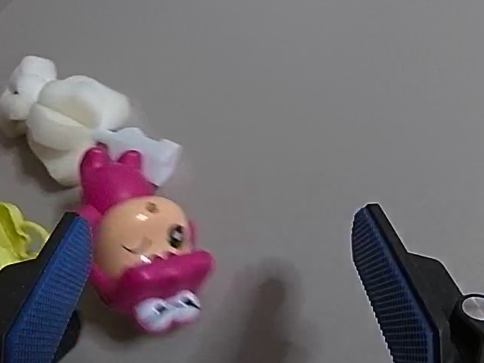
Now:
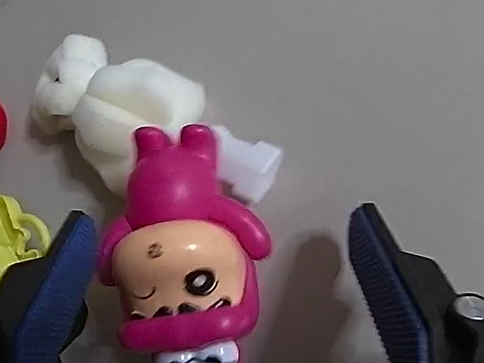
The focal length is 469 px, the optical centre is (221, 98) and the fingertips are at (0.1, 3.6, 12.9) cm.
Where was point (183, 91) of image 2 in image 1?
[110, 101]
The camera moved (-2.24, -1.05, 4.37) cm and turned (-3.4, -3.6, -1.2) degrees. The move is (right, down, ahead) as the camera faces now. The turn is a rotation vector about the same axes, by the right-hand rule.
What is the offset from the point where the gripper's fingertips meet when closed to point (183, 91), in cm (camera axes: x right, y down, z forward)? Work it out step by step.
Match in image 1: (110, 101)
Lens distortion: small
Without the rotation = (110, 101) rotated by (3.4, 3.6, 1.2) degrees = (141, 71)
Parallax in x = 141 - 183 = -42 px
Pixels from centre = 141 - 221 = -80 px
Depth = (focal length * move right - pixels from centre * move ahead) / parallax = (469 * (-2.24) - (-80) * 4.37) / (-42) = (-1050.56 - (-349.6)) / (-42) = -700.96 / (-42) = 16.7 cm
Right of the camera = (x - centre x) * depth / focal length = (183 - 221) * 16.7 / 469 = -1.4 cm
Down from the camera = (y - centre y) * depth / focal length = (91 - 98) * 16.7 / 469 = -0.2 cm
Offset = (right, down, depth) - fingertips = (-1.4, -0.2, 16.7) - (0.1, 3.6, 12.9) = (-1.5, -3.8, 3.8) cm
Would closing now pinch that exact spot? no
